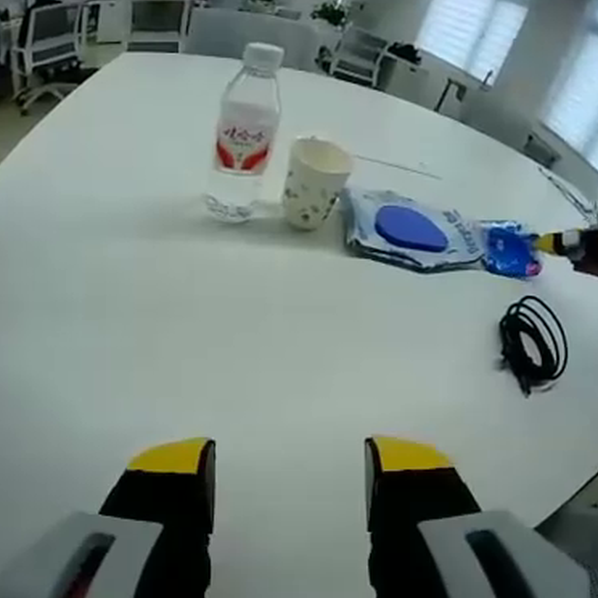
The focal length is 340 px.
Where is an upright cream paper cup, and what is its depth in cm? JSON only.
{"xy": [314, 182], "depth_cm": 30.5}
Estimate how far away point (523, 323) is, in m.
0.355
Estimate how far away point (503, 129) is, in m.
1.401
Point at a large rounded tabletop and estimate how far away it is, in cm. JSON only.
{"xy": [89, 328], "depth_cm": 22.2}
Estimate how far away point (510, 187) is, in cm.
74.1
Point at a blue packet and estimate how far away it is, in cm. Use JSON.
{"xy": [510, 248], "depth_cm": 42.9}
